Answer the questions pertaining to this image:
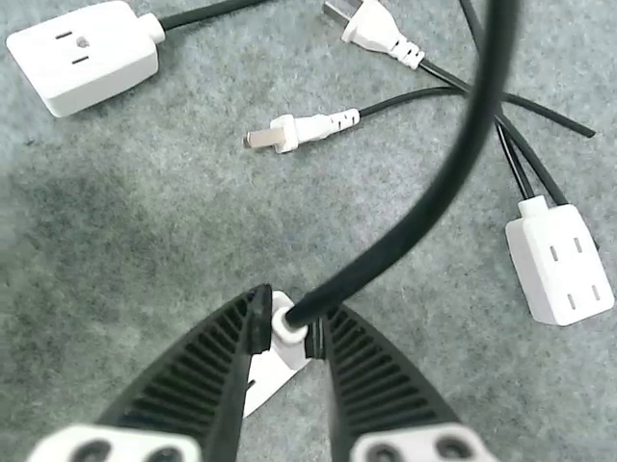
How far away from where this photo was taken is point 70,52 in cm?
16.7

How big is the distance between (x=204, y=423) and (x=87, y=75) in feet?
0.48

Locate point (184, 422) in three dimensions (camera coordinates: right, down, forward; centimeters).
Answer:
(-2.5, 3.6, 8.2)

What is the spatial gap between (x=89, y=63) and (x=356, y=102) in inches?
4.46

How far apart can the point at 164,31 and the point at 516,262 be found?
192 mm

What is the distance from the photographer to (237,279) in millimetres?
187

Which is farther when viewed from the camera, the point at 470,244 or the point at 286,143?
the point at 470,244

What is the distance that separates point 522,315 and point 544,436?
55 millimetres

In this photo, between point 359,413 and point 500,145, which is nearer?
point 359,413

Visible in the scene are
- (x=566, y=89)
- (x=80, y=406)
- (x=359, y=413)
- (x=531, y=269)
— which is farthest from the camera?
(x=566, y=89)

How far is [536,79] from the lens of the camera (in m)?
0.22

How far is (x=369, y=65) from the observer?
0.691 ft

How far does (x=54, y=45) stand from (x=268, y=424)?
0.565 feet

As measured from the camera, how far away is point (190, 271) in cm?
18.5

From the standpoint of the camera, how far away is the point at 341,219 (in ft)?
0.65

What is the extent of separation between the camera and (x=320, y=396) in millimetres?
186

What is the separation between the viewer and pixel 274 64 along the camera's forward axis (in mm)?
203

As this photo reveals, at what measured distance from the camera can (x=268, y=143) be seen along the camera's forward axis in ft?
0.59

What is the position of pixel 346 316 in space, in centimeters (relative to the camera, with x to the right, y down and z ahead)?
(0.8, 2.3, 11.9)

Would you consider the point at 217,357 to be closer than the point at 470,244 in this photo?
Yes

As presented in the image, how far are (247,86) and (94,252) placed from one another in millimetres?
98

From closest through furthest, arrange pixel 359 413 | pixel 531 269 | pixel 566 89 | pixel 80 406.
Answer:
pixel 359 413 → pixel 80 406 → pixel 531 269 → pixel 566 89

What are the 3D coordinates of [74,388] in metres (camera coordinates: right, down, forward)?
(-0.096, 0.062, 0.172)
